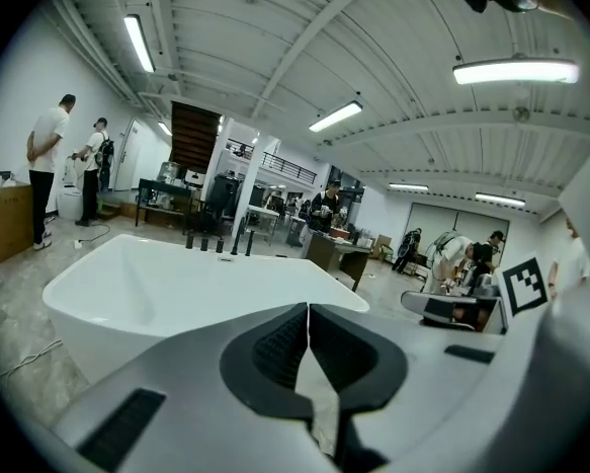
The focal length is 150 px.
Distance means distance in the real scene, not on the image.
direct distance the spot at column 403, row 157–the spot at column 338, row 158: 188.0 cm
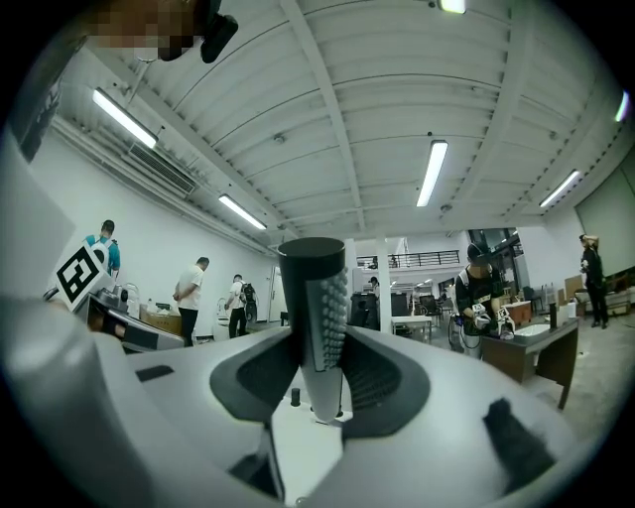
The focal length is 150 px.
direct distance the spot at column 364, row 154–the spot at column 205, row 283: 409.1 cm
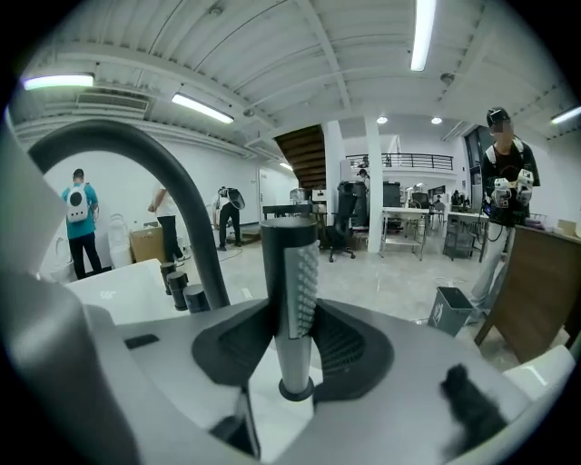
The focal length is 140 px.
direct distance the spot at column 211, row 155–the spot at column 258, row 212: 242.8 cm
